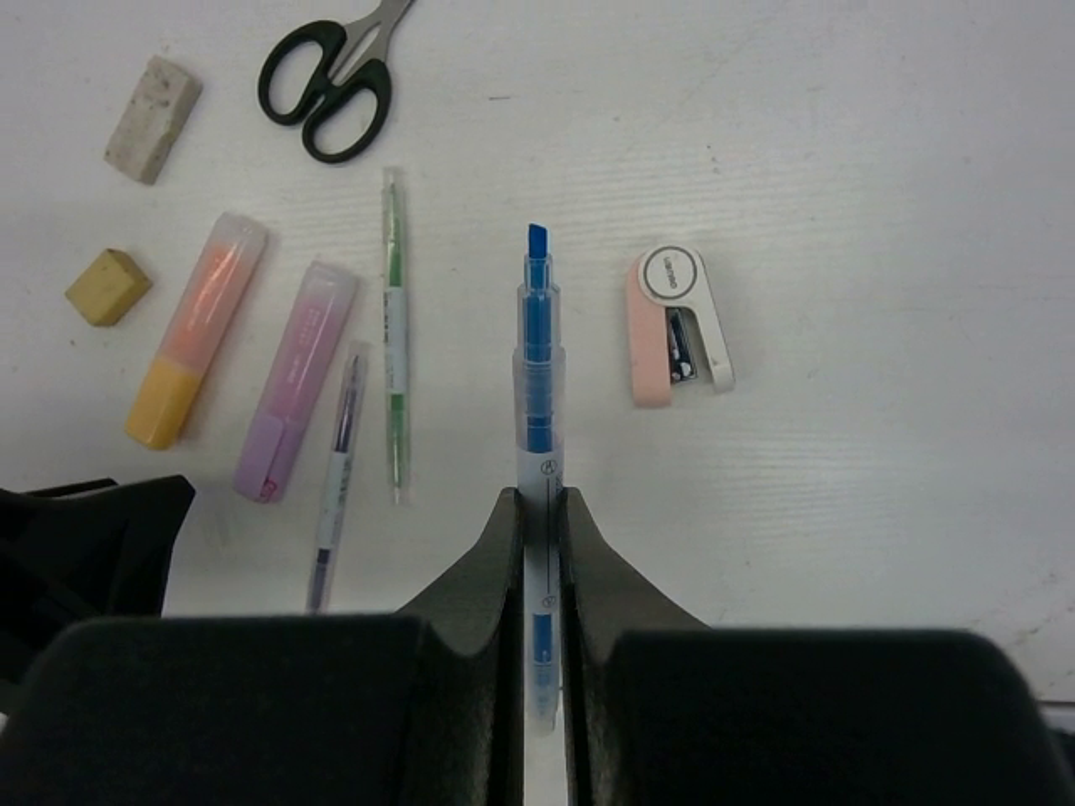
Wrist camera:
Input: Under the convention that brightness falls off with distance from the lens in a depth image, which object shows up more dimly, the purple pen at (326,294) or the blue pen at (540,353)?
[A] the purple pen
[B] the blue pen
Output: A
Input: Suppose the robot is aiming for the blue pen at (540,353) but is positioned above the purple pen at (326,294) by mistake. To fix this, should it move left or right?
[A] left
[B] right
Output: B
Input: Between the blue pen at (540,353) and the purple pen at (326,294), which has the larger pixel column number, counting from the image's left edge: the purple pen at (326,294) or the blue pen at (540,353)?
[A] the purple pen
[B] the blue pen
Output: B
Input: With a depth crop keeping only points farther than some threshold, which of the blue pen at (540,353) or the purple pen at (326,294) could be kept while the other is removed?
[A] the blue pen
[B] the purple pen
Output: B
